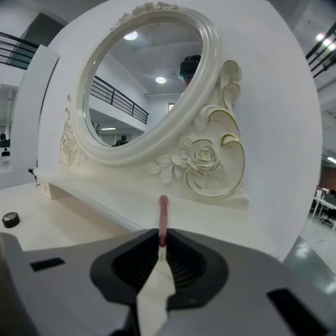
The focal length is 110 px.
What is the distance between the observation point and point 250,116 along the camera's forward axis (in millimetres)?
182

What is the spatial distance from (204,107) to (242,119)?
82mm

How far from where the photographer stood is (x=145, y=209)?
17.2 cm

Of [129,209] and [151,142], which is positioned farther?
[151,142]

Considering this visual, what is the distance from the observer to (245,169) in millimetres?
187

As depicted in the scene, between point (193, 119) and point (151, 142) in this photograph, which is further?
point (151, 142)

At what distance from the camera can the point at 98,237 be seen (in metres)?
0.177

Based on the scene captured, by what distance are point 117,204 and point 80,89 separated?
488 mm

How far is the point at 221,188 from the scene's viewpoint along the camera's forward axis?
199 millimetres

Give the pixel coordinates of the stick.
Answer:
(163, 211)

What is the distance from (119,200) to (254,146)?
0.947 ft

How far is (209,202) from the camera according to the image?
0.207 m

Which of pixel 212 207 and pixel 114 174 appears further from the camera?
pixel 114 174

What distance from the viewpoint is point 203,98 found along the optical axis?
19.6 cm

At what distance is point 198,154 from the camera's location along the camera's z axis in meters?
0.208

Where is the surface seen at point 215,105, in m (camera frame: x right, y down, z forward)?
(0.096, -0.125, 0.194)

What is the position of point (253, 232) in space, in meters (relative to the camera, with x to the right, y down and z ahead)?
(0.184, 0.134, 0.173)

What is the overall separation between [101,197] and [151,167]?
124 mm
